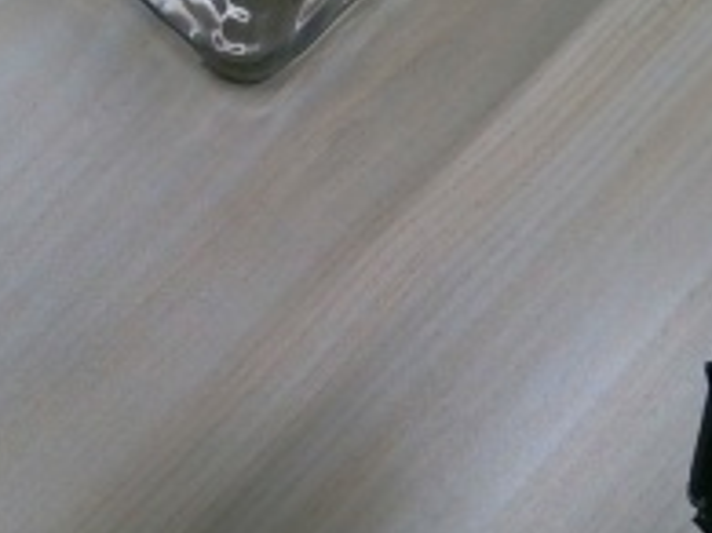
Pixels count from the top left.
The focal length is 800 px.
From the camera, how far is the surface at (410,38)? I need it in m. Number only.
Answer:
0.172
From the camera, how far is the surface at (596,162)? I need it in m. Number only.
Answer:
0.174
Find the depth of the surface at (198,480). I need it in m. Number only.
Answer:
0.141
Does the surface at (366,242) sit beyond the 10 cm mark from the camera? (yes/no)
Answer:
yes
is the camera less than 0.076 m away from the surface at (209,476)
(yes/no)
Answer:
no
